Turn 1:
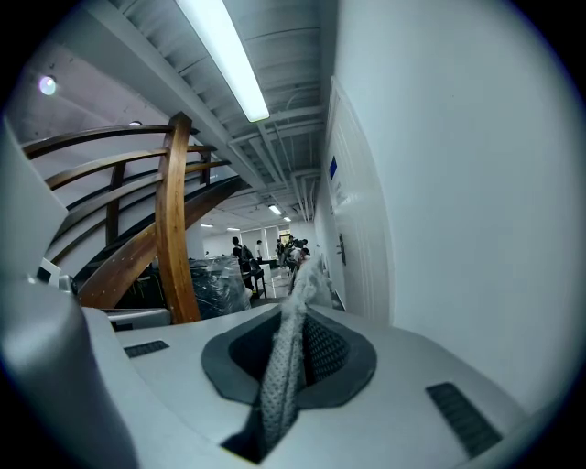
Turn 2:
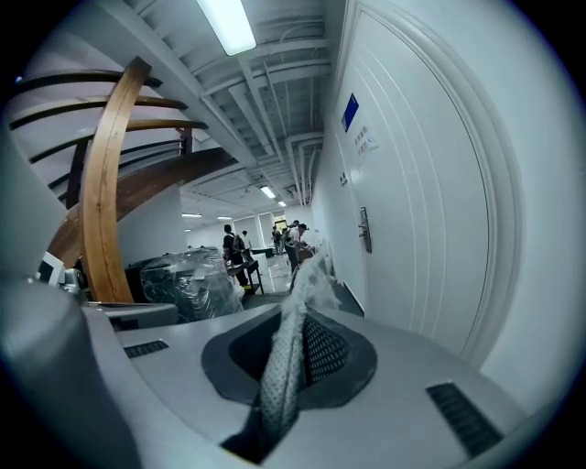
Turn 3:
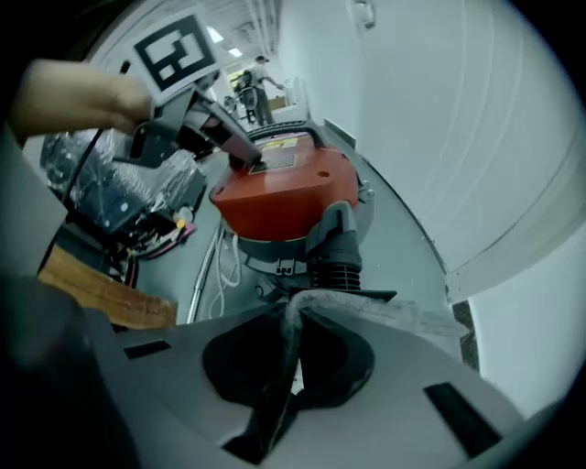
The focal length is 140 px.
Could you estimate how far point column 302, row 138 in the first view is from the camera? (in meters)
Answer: 1.60
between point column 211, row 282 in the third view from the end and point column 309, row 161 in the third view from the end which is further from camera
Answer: point column 309, row 161 in the third view from the end
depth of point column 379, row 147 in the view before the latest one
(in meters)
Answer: 0.55
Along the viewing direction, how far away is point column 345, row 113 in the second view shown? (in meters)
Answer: 0.75
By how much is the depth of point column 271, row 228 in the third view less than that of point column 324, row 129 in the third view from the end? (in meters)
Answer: 1.10
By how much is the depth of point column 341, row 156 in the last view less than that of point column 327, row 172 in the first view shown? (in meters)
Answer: 1.39
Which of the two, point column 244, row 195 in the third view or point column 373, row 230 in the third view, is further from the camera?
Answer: point column 373, row 230 in the third view
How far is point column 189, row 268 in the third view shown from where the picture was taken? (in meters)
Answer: 0.59
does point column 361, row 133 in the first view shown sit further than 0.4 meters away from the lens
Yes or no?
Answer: Yes.
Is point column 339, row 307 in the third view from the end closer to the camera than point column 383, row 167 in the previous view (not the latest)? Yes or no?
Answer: No.
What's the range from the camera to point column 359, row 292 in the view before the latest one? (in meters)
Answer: 1.34
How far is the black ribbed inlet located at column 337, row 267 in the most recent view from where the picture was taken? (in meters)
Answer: 0.12
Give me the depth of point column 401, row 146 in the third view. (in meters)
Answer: 0.47
